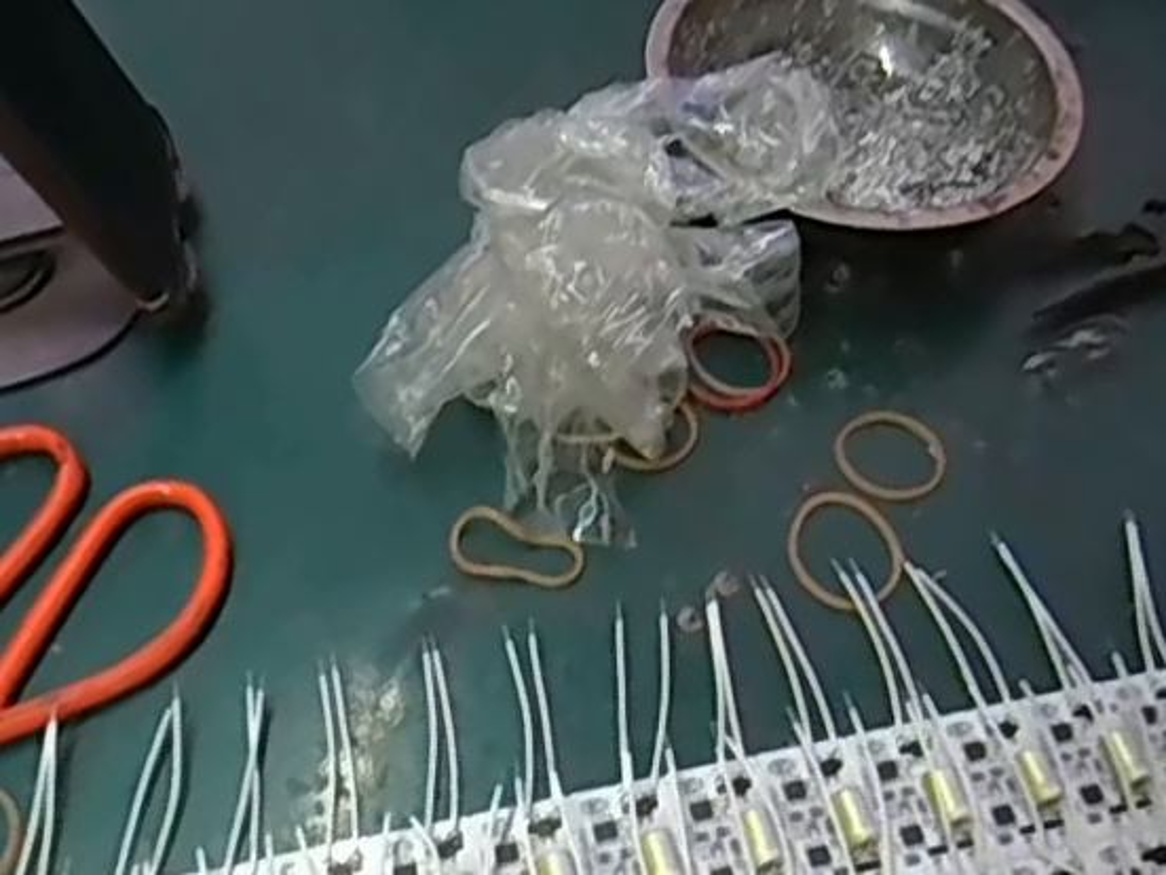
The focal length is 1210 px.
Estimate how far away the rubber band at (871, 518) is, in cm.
31.3
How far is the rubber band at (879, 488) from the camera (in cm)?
33.0
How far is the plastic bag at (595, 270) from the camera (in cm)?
32.4
